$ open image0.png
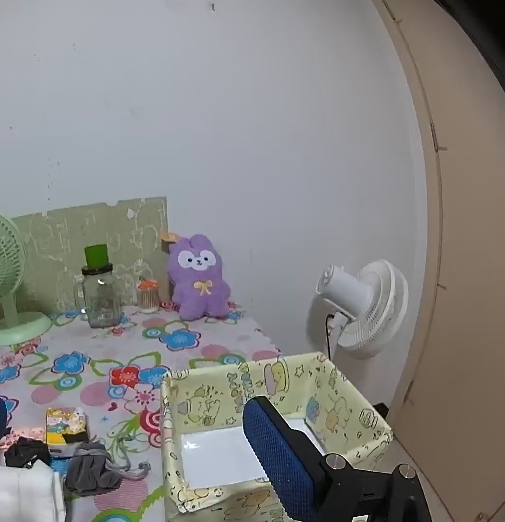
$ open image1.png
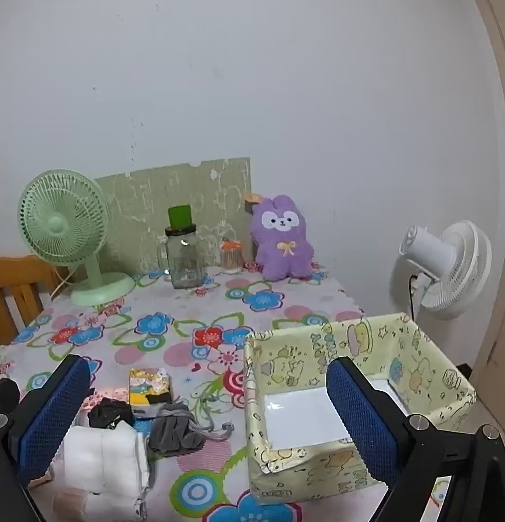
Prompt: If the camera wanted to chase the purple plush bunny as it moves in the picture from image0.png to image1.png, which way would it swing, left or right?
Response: Right.

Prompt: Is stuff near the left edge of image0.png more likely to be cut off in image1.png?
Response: No.

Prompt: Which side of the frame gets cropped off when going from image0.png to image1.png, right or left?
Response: Right.

